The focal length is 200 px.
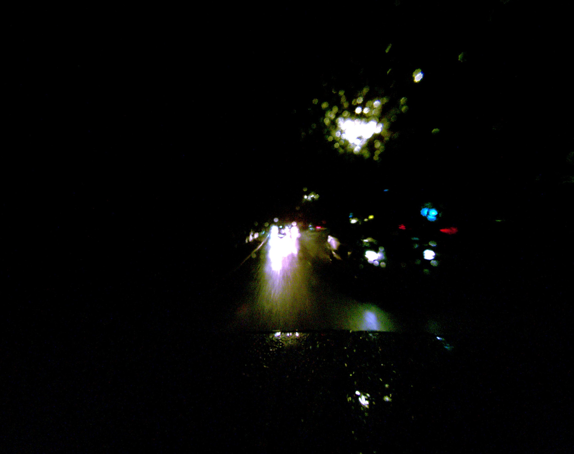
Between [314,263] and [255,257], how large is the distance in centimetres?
384

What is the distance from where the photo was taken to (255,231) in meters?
22.7

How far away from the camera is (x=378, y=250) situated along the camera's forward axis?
18.2ft

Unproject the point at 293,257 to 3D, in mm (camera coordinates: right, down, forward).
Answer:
(267, 1463, 10653)

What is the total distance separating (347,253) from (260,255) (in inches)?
262

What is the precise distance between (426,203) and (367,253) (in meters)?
22.6

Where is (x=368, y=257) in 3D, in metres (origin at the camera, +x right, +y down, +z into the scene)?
(2.29, 0.79, 5.72)

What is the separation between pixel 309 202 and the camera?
5386cm

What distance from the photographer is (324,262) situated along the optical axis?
877 cm

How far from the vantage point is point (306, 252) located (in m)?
12.4

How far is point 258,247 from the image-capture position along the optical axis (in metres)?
15.0

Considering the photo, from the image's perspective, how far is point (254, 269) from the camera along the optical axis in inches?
309

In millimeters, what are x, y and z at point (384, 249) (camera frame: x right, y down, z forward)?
(2704, 565, 5659)

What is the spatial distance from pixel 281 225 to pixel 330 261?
23.7 meters

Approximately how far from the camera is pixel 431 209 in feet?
75.4

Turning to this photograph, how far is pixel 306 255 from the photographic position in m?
11.1

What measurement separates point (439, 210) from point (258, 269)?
23585mm
